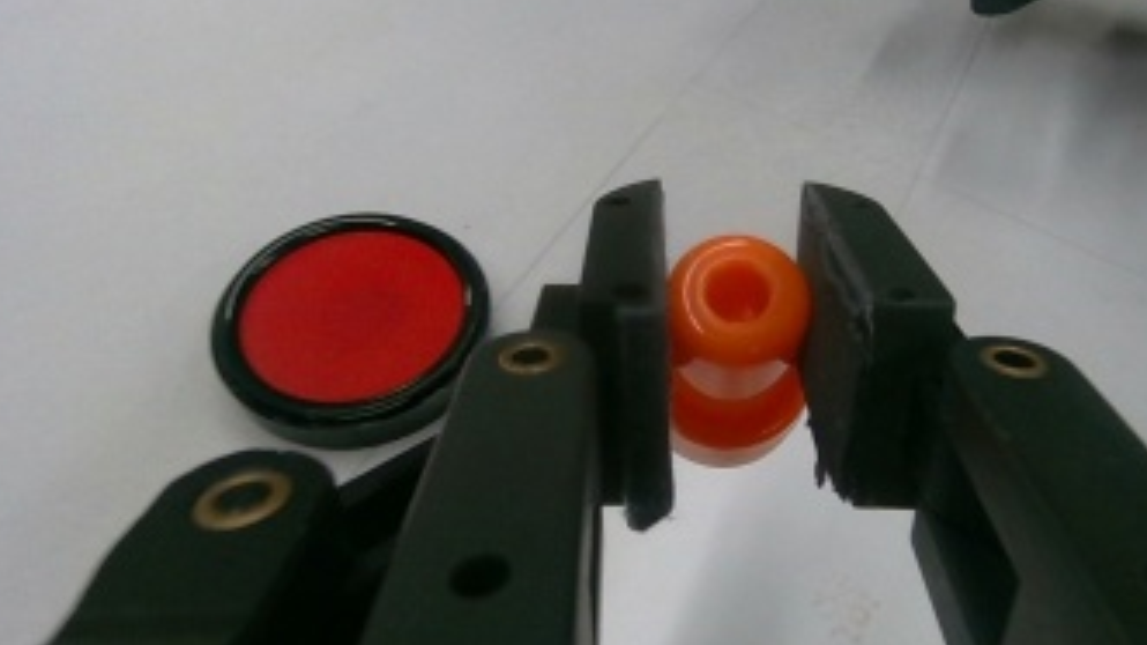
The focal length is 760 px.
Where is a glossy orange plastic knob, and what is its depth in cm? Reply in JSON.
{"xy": [736, 286], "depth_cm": 10.5}
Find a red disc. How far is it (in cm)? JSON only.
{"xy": [355, 303], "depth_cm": 19.6}
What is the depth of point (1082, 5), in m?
0.368
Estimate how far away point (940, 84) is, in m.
0.311
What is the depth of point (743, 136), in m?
0.275
